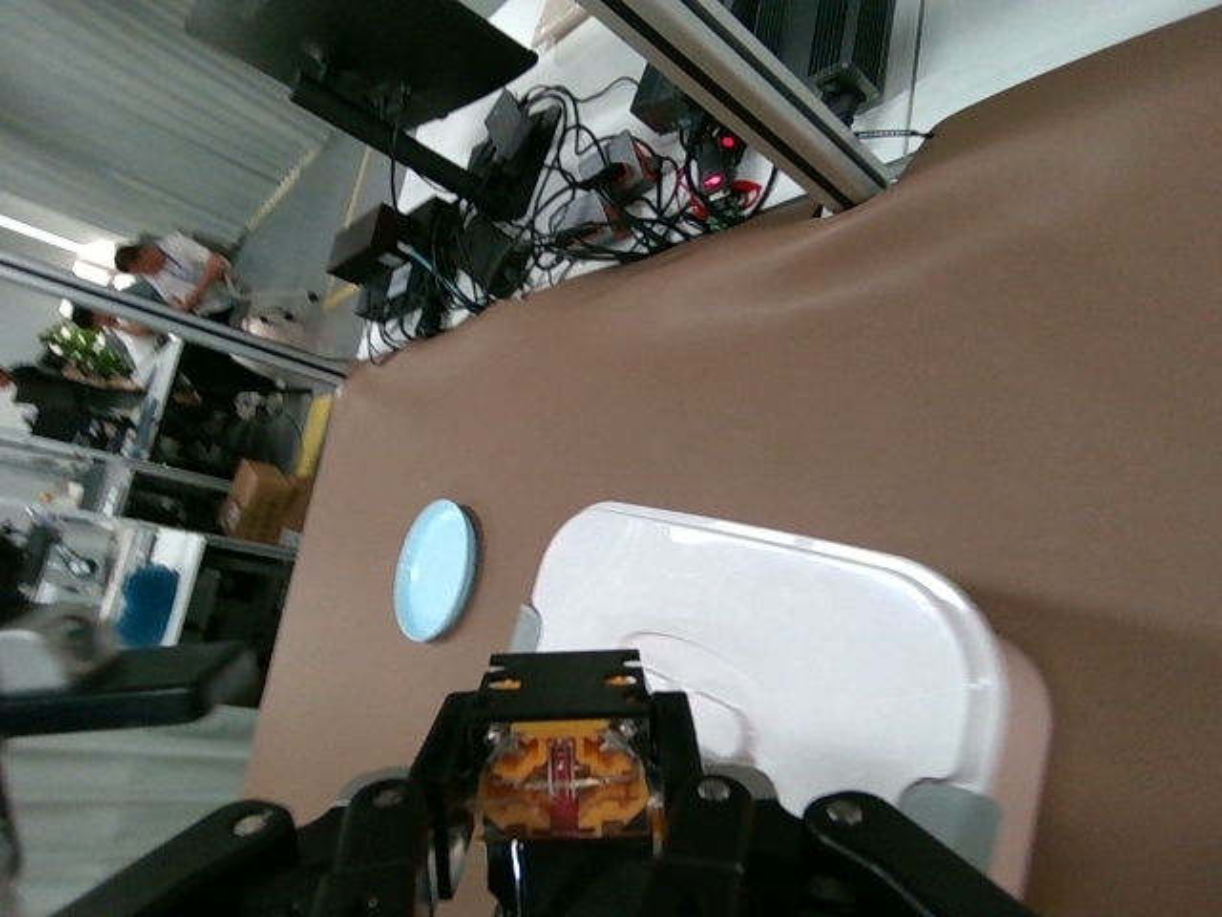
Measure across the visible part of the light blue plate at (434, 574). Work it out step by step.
True span: about 18.4 cm
Edge pixels: (418, 641), (452, 504)
Span in the image = sqrt((452 - 418)^2 + (641 - 504)^2) = 141 px
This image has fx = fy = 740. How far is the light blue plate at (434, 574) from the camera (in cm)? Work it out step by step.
Depth = focal length * true span / span in the image = 740 * 18.4 / 141 = 96.6 cm
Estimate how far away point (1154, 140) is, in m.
0.449
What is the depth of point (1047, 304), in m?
0.471
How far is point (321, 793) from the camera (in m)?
1.097
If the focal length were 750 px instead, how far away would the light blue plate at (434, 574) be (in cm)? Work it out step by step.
Depth = focal length * true span / span in the image = 750 * 18.4 / 141 = 97.9 cm
